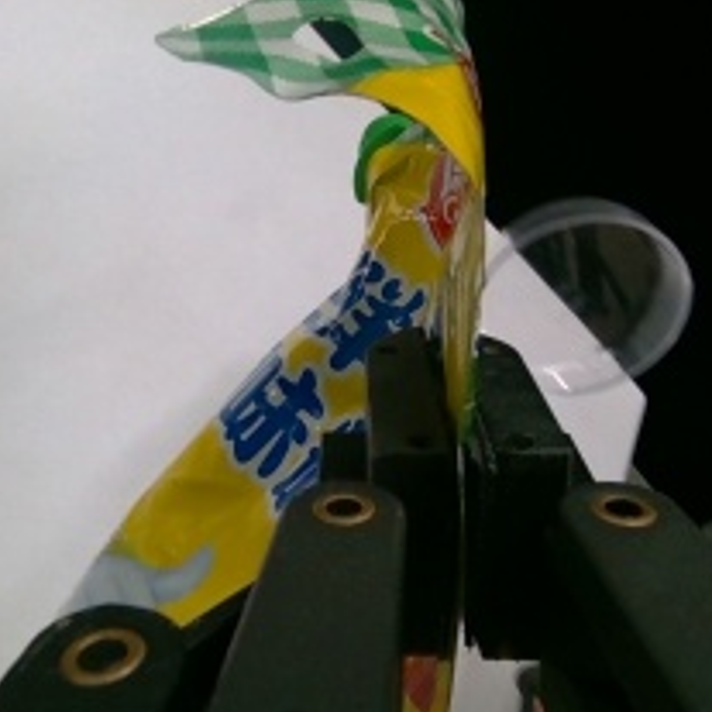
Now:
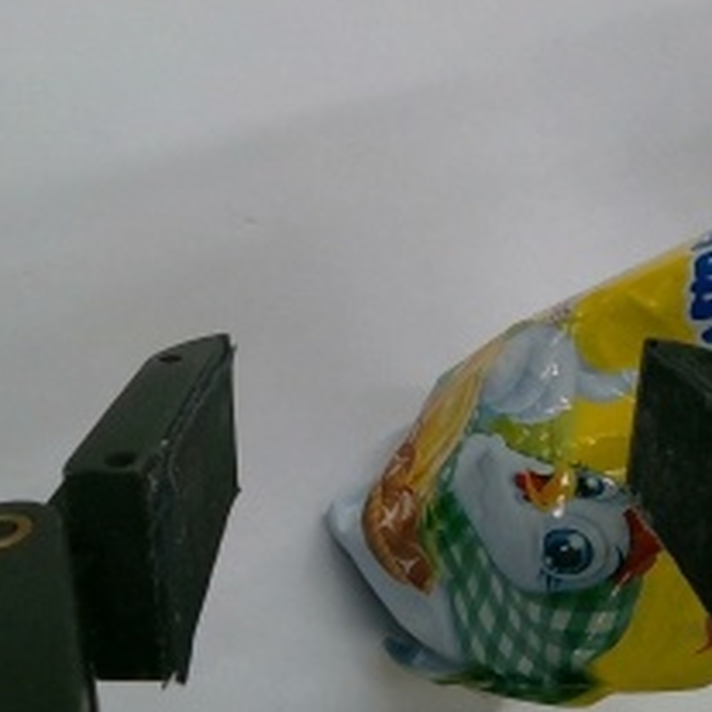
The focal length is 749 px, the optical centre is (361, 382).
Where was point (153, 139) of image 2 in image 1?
out of view
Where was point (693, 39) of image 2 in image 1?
[202, 135]
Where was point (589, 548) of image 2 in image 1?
out of view
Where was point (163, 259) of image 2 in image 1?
out of view
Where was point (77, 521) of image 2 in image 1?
on the gripper
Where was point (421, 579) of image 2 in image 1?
out of view
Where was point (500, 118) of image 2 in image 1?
out of view
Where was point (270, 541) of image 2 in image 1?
out of view
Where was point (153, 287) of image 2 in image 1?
out of view
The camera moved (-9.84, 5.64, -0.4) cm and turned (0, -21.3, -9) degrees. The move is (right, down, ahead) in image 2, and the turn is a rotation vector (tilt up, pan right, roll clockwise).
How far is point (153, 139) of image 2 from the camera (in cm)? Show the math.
Match in image 1: out of view, so can't triangulate
Estimated depth ≈ 25.0 cm
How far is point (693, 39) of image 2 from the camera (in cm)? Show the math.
Match in image 1: (202, 135)
Lens distortion: small
Without the rotation = (202, 135) rotated by (0, 21.3, 9) degrees = (524, 135)
Shift in x = 524 - 693 = -169 px
Pixels from centre = 524 - 361 = 163 px
Depth = (focal length · move right - pixels from centre · move ahead) / shift = (749 · (-9.84) - 163 · (-0.4)) / (-169) = (-7370.16 - (-65.2)) / (-169) = -7304.96 / (-169) = 43.2 cm
